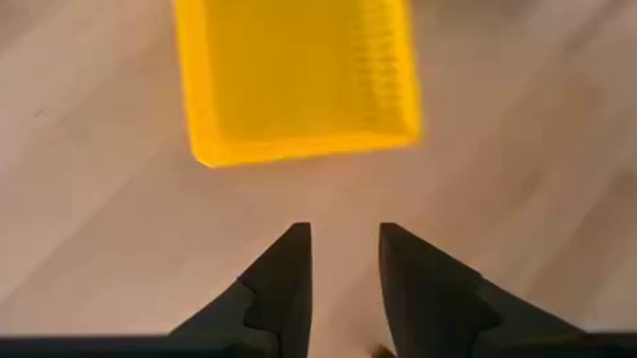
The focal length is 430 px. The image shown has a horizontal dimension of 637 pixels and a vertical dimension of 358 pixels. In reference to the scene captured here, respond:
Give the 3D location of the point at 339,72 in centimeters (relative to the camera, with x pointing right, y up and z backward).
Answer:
(1.3, 6.7, -27.1)

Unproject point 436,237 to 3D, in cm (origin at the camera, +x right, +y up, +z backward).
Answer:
(7.6, -3.8, -28.5)

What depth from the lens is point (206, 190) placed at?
0.827ft

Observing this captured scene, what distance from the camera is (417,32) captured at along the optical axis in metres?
0.286

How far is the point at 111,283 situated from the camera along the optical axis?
0.238m

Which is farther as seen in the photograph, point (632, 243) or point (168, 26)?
point (632, 243)

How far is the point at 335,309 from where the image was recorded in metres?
0.269

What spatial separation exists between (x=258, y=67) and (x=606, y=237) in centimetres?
27.2

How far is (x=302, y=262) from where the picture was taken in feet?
0.270

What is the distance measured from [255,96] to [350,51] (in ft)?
0.220

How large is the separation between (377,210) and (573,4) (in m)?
0.210

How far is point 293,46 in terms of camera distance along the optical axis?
0.869 ft

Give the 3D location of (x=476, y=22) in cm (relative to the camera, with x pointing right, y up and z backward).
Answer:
(10.7, 10.7, -29.7)

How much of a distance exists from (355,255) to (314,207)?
4.0cm

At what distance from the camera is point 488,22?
299 millimetres

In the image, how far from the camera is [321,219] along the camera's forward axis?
0.880 ft

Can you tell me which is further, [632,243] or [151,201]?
[632,243]

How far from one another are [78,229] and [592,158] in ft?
1.124

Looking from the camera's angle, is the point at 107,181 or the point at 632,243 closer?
the point at 107,181

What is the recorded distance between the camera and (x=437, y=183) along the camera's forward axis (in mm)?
286

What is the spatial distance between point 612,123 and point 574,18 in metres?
0.081
